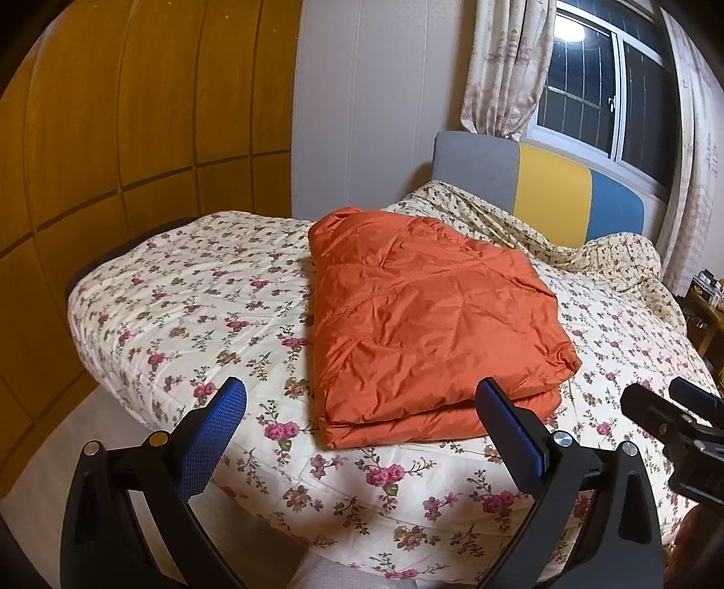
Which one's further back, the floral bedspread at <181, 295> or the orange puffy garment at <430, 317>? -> The floral bedspread
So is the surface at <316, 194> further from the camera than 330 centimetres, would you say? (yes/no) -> No
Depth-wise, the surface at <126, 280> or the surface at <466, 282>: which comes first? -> The surface at <466, 282>
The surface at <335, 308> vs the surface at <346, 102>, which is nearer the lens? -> The surface at <335, 308>
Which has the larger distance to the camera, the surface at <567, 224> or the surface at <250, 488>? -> The surface at <567, 224>
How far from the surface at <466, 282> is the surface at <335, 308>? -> 13.0 centimetres
